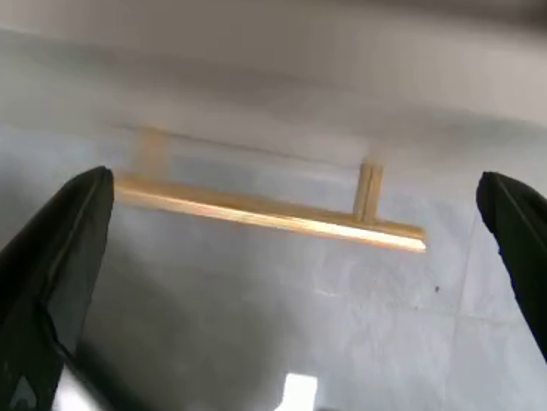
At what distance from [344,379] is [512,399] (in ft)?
0.733

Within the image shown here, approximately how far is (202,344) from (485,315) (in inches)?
15.06

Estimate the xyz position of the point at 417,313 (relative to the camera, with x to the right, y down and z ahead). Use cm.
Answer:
(19.3, 14.6, 66.1)

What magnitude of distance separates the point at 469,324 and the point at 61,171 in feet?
1.910

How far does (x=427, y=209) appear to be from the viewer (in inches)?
26.73

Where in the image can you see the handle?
(266, 209)

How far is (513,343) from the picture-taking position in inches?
25.77

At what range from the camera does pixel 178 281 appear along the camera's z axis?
0.642 metres

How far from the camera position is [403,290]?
663 millimetres

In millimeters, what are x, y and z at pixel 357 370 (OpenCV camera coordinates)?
(112, 220, 656)

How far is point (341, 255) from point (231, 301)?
15.9 cm

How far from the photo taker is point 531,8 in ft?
0.963

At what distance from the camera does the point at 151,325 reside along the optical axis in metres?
0.644

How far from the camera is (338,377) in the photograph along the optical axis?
2.141 ft

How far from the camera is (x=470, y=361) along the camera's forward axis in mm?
656
